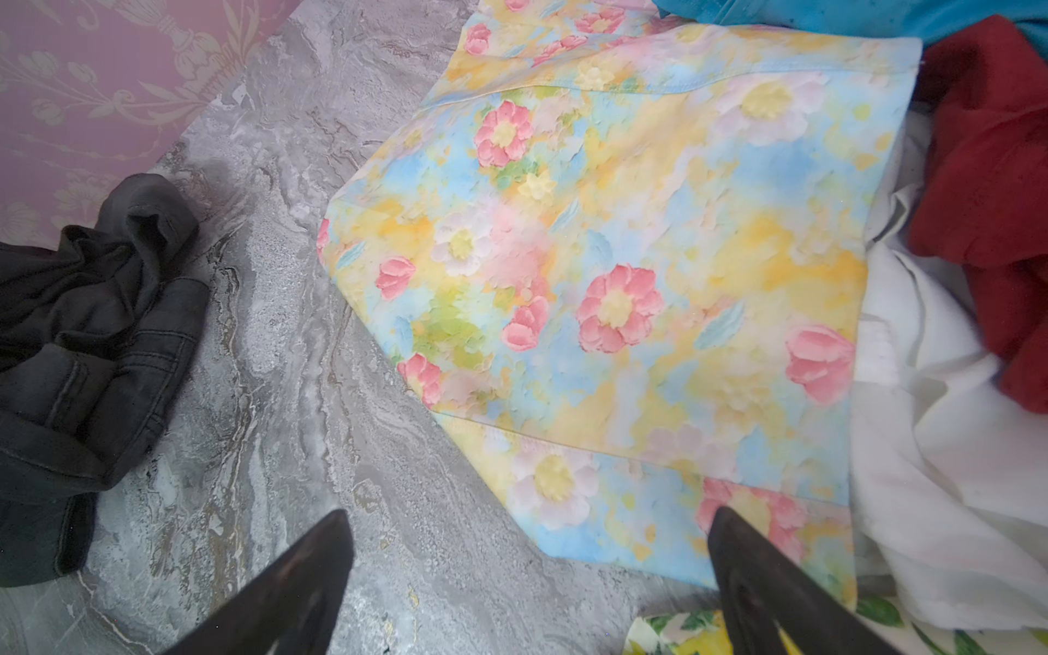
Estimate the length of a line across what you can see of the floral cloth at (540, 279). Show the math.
Real size ≈ 35.0 cm
Edges: (320, 253), (857, 318)
Size in pixels = √((857 - 320)² + (318 - 253)²) = 541 px
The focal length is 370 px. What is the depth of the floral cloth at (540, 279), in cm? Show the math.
Distance = focal length · real size / size in pixels = 370 · 35.0 / 541 = 23.9 cm
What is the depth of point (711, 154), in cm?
19.7
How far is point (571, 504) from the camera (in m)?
0.198
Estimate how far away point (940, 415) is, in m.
0.174
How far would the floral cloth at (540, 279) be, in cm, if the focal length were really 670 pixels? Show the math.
Distance = focal length · real size / size in pixels = 670 · 35.0 / 541 = 43.3 cm
